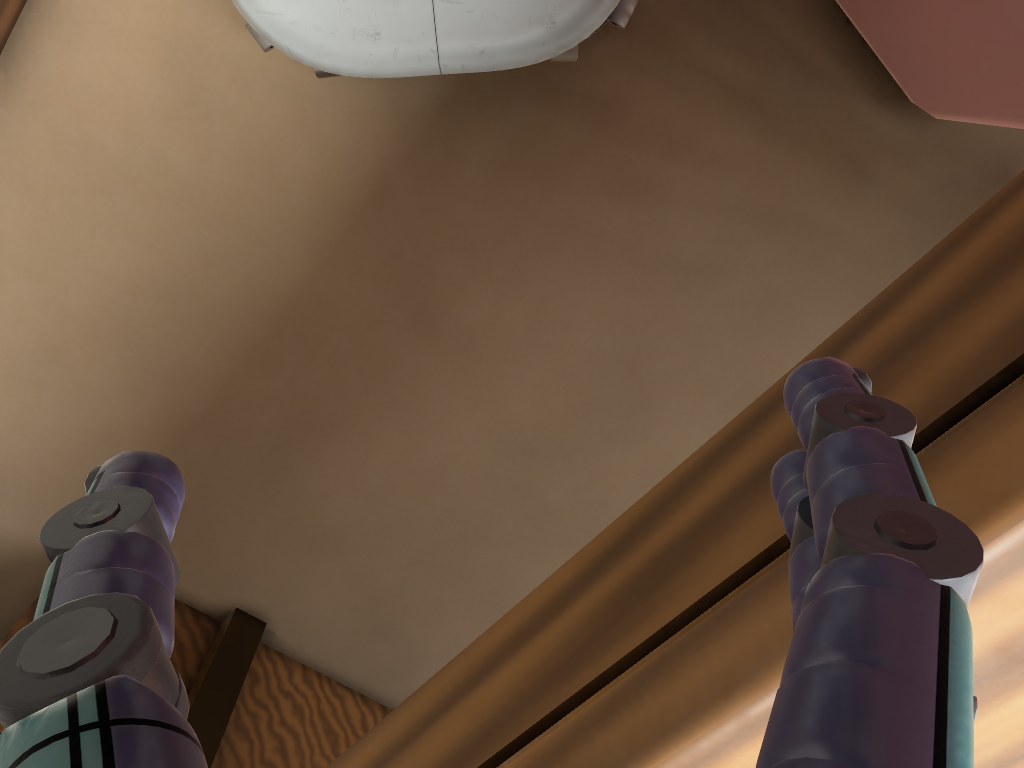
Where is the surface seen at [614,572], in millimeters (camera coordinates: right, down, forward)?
(65, 119, 402)

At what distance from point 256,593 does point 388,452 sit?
17.19 inches

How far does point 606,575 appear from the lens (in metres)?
0.41

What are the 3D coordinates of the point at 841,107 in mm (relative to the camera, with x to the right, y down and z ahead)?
(469, -393, 903)

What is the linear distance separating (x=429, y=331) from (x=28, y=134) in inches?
24.15

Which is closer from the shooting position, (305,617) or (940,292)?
(940,292)

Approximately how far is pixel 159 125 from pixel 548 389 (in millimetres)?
694

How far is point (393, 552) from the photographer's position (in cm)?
123.5

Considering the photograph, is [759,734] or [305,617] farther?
[305,617]

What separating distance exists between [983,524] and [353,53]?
631mm

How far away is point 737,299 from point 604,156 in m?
0.32

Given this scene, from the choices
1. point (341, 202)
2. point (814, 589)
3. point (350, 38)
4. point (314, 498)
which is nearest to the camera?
point (814, 589)

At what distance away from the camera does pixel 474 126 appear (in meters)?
0.90

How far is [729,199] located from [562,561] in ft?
2.42

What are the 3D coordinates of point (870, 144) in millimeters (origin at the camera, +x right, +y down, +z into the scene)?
(524, -350, 927)

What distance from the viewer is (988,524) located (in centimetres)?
24.9

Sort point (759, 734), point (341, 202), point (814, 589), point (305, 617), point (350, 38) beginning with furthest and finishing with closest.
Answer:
1. point (305, 617)
2. point (341, 202)
3. point (350, 38)
4. point (759, 734)
5. point (814, 589)

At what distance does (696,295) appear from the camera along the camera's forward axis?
1.02 meters

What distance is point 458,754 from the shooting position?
41.4 cm

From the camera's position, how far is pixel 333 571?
49.23 inches

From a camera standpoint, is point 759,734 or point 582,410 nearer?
point 759,734

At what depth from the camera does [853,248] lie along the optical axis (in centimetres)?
99.7

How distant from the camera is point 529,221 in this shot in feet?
3.14
